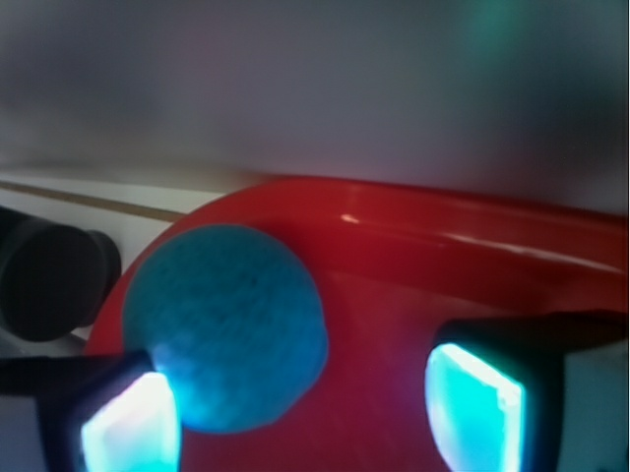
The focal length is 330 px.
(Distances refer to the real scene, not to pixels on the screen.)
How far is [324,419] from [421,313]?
0.047 metres

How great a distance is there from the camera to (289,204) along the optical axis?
108mm

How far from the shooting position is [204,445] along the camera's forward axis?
111mm

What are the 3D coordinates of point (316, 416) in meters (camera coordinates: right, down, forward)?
(0.006, 0.058, 0.106)

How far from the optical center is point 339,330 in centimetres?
10.9

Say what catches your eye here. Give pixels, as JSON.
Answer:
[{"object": "blue ball", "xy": [227, 329]}]

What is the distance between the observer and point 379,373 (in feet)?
0.340

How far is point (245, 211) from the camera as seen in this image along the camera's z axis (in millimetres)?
110

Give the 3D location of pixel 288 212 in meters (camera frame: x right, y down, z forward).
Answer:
(-0.003, -0.009, 0.107)

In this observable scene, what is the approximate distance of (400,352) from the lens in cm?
10.3

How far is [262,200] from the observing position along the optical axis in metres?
0.110

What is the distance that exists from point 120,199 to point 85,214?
0.023 metres

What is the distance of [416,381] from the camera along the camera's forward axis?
10.0 centimetres
